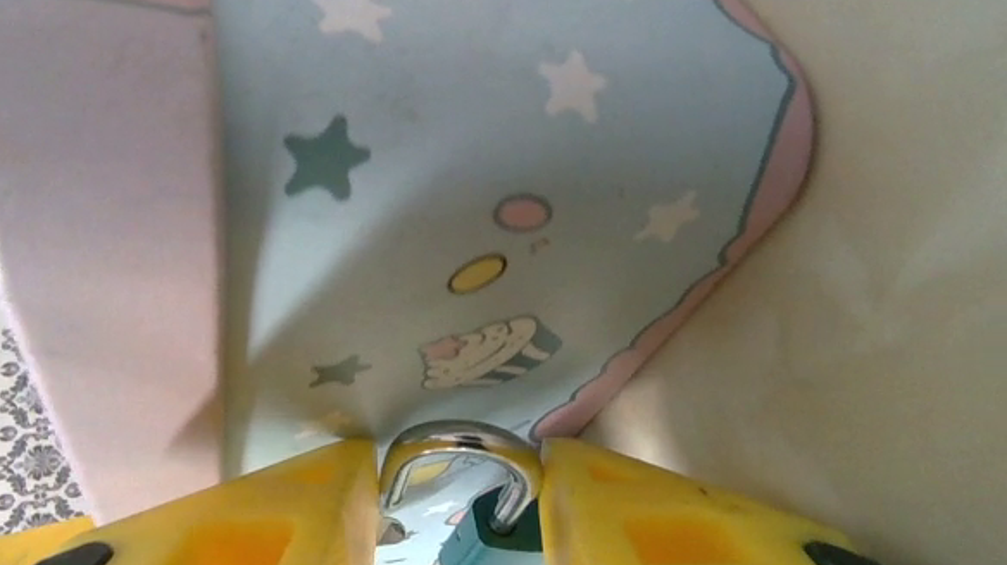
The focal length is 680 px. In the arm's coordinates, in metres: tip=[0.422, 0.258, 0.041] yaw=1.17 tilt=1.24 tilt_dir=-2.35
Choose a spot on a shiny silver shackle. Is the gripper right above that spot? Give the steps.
Shiny silver shackle: pixel (423, 453)
Where the gripper would land: (460, 471)
Offset right in the image ≈ 0.001 m
Offset up in the image ≈ 0.004 m
Image right, in the arm's axes = (cos(yaw), sin(yaw)) = (cos(1.17), sin(1.17)) = (0.390, 0.921)
Image up, in the arm's axes = (-sin(yaw), cos(yaw)) = (-0.921, 0.390)
Move = offset right · image right + offset up · image up = 0.001 · (0.390, 0.921) + 0.004 · (-0.921, 0.390) = (-0.003, 0.002) m
New position = tip + move = (0.422, 0.258) + (-0.003, 0.002) = (0.419, 0.260) m
Distance to move = √((-0.003)² + 0.002²) = 0.004 m
Lined up (within 0.02 m)? 0.004 < 0.02, so yes
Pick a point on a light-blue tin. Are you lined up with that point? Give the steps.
Light-blue tin: pixel (423, 71)
Where the gripper would land: (460, 471)
Offset right in the image ≈ 0.024 m, ignoring height (the point only appears left of the landing spot because of the viewpoint)
Offset up in the image ≈ 0.050 m
Image right, in the arm's axes = (cos(yaw), sin(yaw)) = (cos(1.17), sin(1.17)) = (0.390, 0.921)
Image up, in the arm's axes = (-sin(yaw), cos(yaw)) = (-0.921, 0.390)
Move = offset right · image right + offset up · image up = 0.024 · (0.390, 0.921) + 0.050 · (-0.921, 0.390) = (-0.037, 0.042) m
New position = tip + move = (0.422, 0.258) + (-0.037, 0.042) = (0.385, 0.300) m
Distance to move = √((-0.037)² + 0.042²) = 0.056 m
Lined up (within 0.02 m)? 0.056 ≥ 0.02, so no
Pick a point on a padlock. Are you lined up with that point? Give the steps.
Padlock: pixel (481, 536)
Where the gripper would land: (460, 471)
Offset right in the image ≈ -0.012 m, ignoring height (the point only appears right of the landing spot because of the viewpoint)
Offset up in the image ≈ -0.018 m
Image right, in the arm's axes = (cos(yaw), sin(yaw)) = (cos(1.17), sin(1.17)) = (0.390, 0.921)
Image up, in the arm's axes = (-sin(yaw), cos(yaw)) = (-0.921, 0.390)
Move = offset right · image right + offset up · image up = -0.012 · (0.390, 0.921) + (-0.018) · (-0.921, 0.390) = (0.012, -0.018) m
New position = tip + move = (0.422, 0.258) + (0.012, -0.018) = (0.434, 0.240) m
Distance to move = √(0.012² + (-0.018)²) = 0.022 m
Lined up (within 0.02 m)? 0.022 ≥ 0.02, so no
